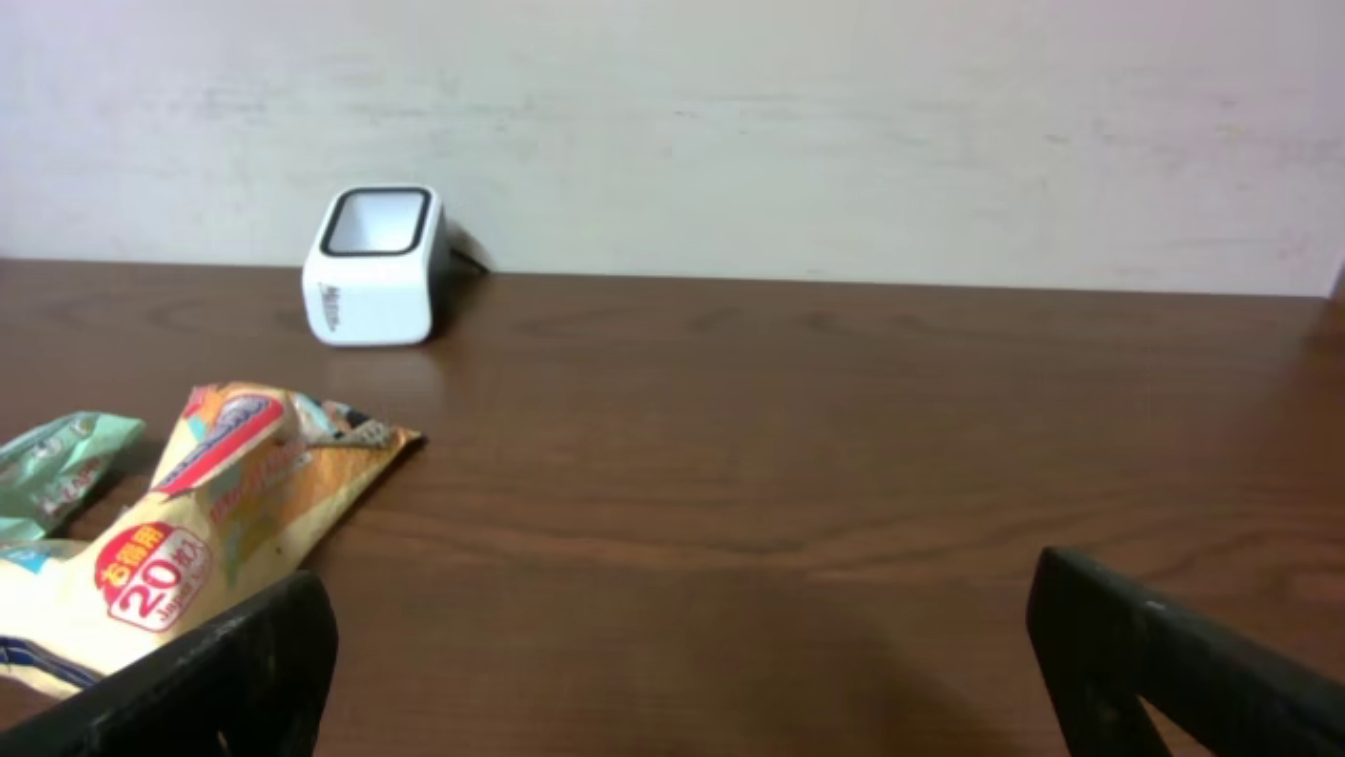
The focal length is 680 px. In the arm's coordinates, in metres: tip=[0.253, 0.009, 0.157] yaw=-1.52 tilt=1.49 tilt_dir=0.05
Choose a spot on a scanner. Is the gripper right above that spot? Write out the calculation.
Scanner: pixel (377, 266)
Going straight down, the gripper lands: below the picture
Gap right in the picture ≈ -0.202 m
Gap up in the picture ≈ 0.377 m
Picture right, in the arm's axes = (cos(yaw), sin(yaw)) = (cos(-1.52), sin(-1.52)) = (0.051, -0.999)
Picture up, in the arm's axes = (-sin(yaw), cos(yaw)) = (0.999, 0.051)
Move = gap right × picture right + gap up × picture up = -0.202 × (0.051, -0.999) + 0.377 × (0.999, 0.051) = (0.366, 0.221) m
New position = tip + move = (0.253, 0.009) + (0.366, 0.221) = (0.619, 0.230) m
Length of the move = √(0.366² + 0.221²) = 0.428 m
Lined up (within 0.02 m)? 0.428 ≥ 0.02, so no
